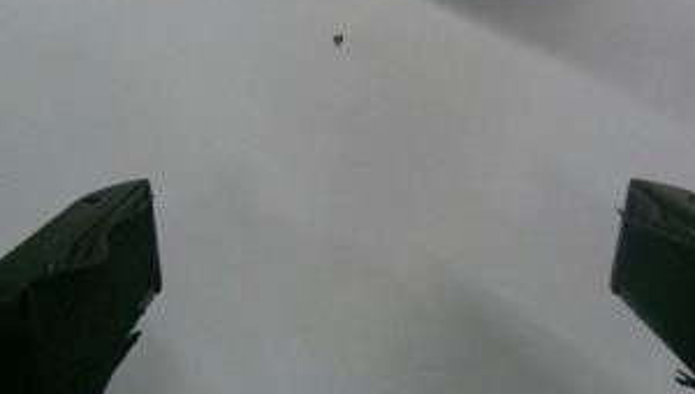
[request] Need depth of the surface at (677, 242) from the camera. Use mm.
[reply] Maybe 76 millimeters.
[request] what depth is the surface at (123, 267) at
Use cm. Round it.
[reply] Its depth is about 8 centimeters.
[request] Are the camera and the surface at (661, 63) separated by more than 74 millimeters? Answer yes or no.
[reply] Yes
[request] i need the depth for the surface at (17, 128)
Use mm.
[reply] The camera is 170 millimeters from the surface at (17, 128).
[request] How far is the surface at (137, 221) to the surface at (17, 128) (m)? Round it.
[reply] About 0.12 meters.
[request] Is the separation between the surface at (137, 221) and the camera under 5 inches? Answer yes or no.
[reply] Yes
